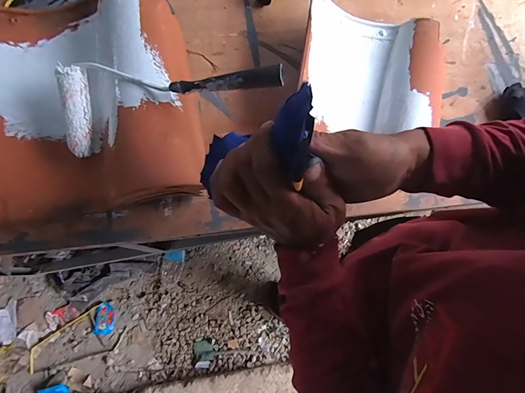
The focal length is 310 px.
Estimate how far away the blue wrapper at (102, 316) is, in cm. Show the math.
Opposite edges: (107, 301), (102, 336)
Real size ≈ 14.5 cm
Size in the image = √((107 - 102)² + (336 - 301)²) = 35 px
Depth = focal length · real size / size in the image = 310 · 14.5 / 35 = 128.4 cm
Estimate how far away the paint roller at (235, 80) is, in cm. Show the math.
Opposite edges: (61, 100), (284, 85)
Real size ≈ 27.8 cm
Size in the image = √((284 - 61)² + (100 - 85)²) = 224 px
Depth = focal length · real size / size in the image = 310 · 27.8 / 224 = 38.5 cm
